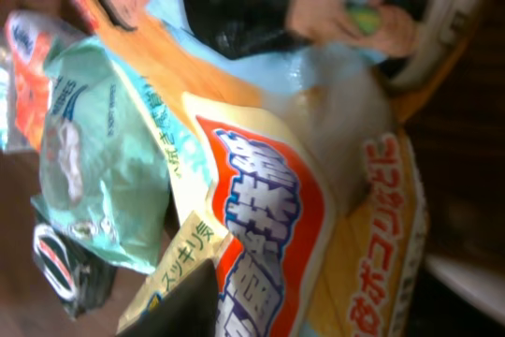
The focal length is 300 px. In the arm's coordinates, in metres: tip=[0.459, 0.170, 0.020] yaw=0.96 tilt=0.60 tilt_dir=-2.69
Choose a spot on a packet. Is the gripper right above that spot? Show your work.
Packet: at (79, 275)
Spot straight below the gripper: (295, 278)
Error right in the picture: about -0.171 m
Error up in the picture: about -0.052 m
Picture right, in the arm's axes = (cos(yaw), sin(yaw)) = (cos(0.96), sin(0.96)) = (0.574, 0.819)
Picture up, in the arm's axes = (-sin(yaw), cos(yaw)) = (-0.819, 0.574)
Move = error right * picture right + error up * picture up = -0.171 * (0.574, 0.819) + (-0.052) * (-0.819, 0.574) = (-0.056, -0.170) m
Target = tip + move = (0.459, 0.170) + (-0.056, -0.170) = (0.403, 0.000) m
Length of the move = sqrt((-0.056)^2 + (-0.170)^2) = 0.179 m
Lined up (within 0.02 m)? 0.179 >= 0.02, so no
